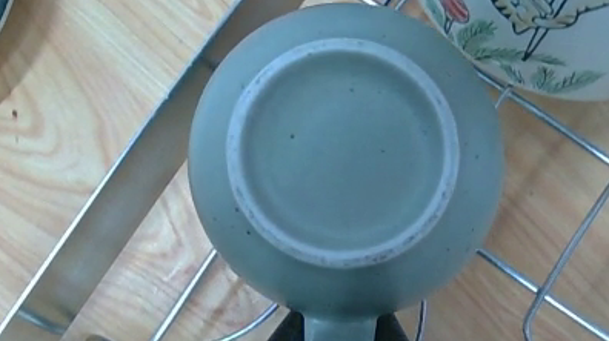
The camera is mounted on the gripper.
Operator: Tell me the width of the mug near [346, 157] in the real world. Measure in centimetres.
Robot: 5.7cm
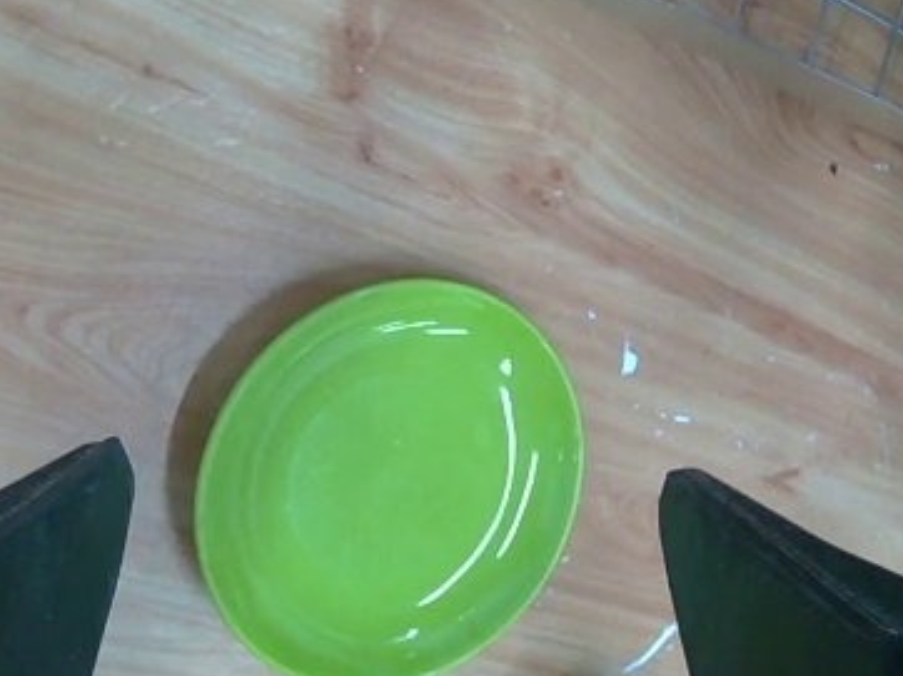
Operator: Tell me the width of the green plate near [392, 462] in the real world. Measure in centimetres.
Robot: 14.9cm
